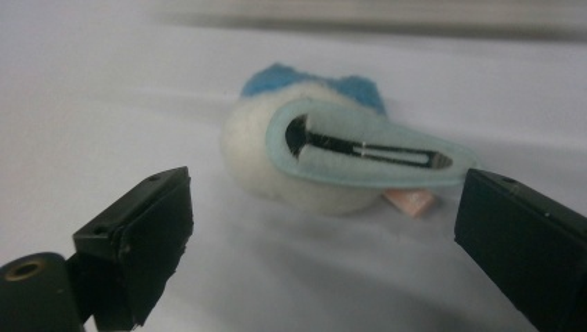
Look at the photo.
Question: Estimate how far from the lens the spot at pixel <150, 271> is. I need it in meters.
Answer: 0.066 meters

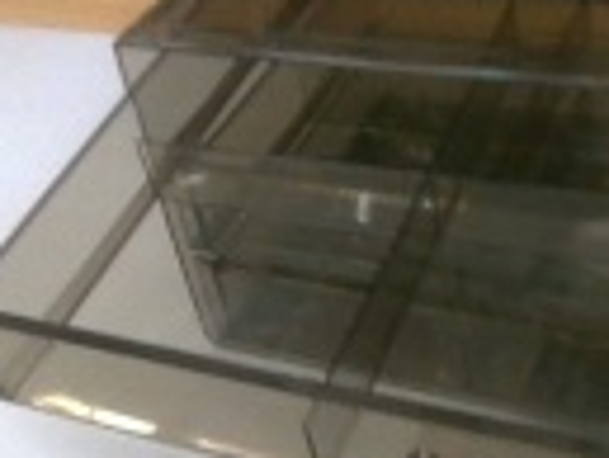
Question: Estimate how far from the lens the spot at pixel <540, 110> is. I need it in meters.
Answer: 0.211 meters

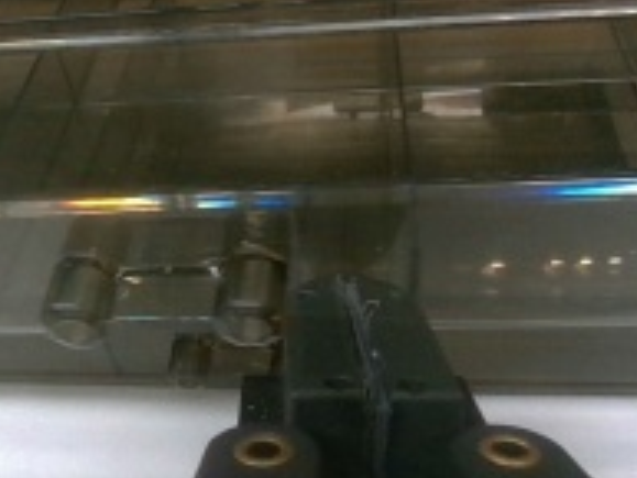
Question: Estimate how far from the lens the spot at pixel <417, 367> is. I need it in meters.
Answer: 0.081 meters

